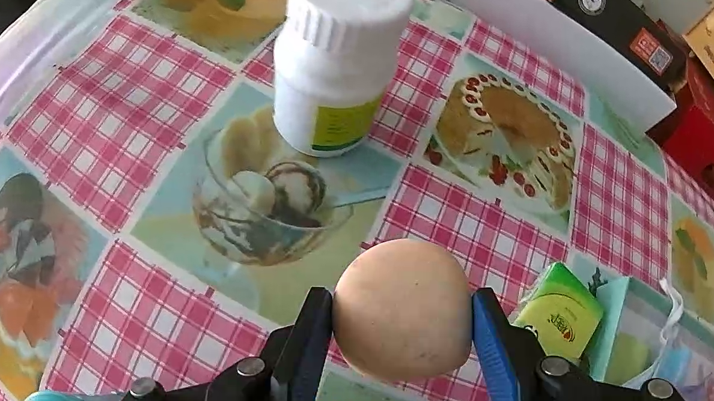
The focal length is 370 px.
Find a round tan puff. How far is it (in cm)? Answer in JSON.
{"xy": [401, 298], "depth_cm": 10.9}
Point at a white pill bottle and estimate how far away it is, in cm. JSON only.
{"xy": [347, 5], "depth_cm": 11.9}
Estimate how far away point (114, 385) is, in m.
0.121
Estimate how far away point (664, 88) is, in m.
0.331
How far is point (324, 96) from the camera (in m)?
0.150
